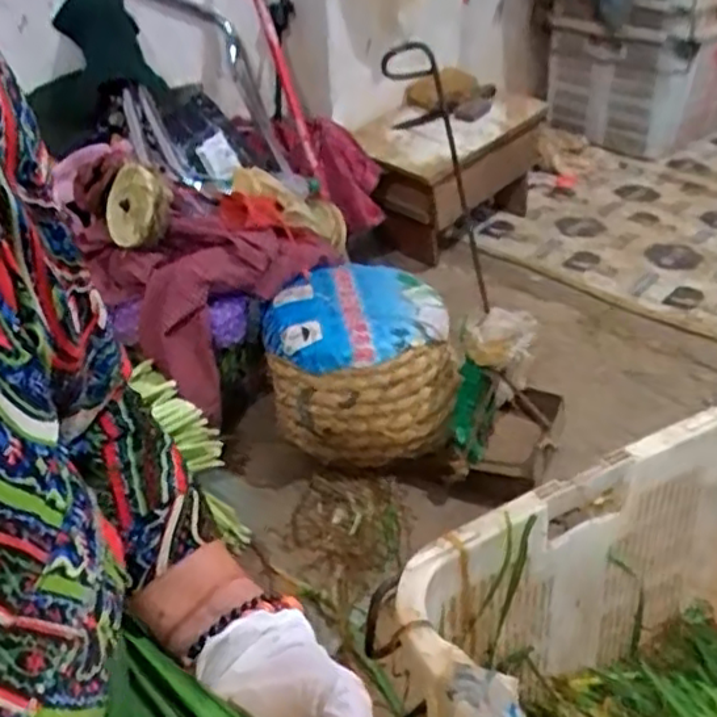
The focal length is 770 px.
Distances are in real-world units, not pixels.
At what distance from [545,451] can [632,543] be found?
438 millimetres

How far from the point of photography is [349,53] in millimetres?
1748

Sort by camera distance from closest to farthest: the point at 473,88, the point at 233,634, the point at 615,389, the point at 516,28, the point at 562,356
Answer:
1. the point at 233,634
2. the point at 615,389
3. the point at 562,356
4. the point at 473,88
5. the point at 516,28

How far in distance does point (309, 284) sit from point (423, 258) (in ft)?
2.486

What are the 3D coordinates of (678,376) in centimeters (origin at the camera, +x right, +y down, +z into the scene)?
(65.7, 3.6, 157.8)

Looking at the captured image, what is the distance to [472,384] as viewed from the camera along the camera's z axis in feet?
4.125

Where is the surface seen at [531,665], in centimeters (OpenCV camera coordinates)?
(17.2, 30.6, 76.6)

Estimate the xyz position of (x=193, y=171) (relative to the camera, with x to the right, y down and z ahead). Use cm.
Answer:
(-29.5, -33.5, 137.4)

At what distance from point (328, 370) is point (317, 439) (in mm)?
143

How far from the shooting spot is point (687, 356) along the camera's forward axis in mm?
1618

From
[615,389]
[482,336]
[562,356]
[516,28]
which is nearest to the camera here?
[482,336]

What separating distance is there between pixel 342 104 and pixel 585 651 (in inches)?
52.57

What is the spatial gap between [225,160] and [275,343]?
1.459 feet

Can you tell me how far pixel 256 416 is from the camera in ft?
4.551

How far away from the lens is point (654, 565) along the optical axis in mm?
861

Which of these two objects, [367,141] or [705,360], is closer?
[705,360]

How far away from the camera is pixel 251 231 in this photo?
4.141 ft

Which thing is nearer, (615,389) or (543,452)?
(543,452)

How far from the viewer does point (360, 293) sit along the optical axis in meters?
1.269

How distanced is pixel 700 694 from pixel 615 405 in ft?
2.373

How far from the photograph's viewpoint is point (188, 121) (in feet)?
4.713

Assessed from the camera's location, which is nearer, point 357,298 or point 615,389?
point 357,298

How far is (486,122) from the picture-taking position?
1.902 m
